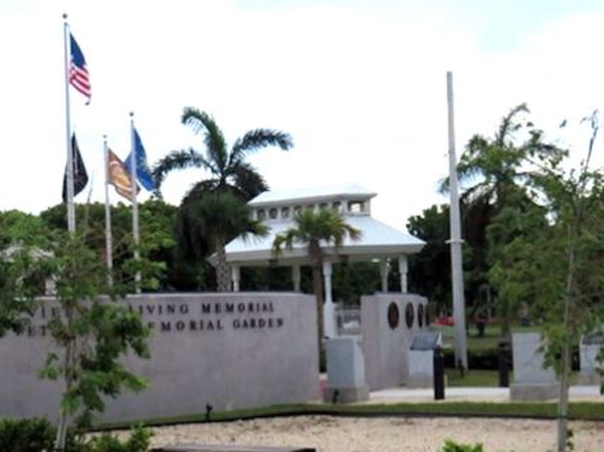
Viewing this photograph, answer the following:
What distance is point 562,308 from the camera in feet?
36.0

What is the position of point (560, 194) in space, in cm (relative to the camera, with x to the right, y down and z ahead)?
(237, -29, 1104)

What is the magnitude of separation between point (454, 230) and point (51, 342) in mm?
15791

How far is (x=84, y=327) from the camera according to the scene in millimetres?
14633

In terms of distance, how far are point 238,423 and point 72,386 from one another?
5936 millimetres

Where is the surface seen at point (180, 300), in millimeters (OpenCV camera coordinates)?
(-2287, 1404, 22532)

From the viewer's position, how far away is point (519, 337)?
2288 cm

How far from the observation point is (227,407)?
2313cm

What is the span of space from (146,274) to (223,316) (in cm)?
791

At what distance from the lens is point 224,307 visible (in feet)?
76.3

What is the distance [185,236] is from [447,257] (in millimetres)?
33576

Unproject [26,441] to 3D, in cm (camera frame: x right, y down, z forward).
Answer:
(-382, 300, 1648)

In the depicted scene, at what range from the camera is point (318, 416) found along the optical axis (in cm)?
2115

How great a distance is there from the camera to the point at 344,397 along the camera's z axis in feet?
78.1

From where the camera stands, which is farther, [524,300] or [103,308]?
[103,308]

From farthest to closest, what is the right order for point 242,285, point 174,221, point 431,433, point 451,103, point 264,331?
1. point 242,285
2. point 174,221
3. point 451,103
4. point 264,331
5. point 431,433

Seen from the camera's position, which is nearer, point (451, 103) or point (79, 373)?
point (79, 373)

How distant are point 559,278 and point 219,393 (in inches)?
514

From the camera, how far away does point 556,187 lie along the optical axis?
1104 cm

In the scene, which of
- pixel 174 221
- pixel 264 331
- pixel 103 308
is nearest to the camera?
pixel 103 308

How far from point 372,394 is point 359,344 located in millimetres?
1128

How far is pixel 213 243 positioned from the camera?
39.9 meters

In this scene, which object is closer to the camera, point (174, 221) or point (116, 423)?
point (116, 423)
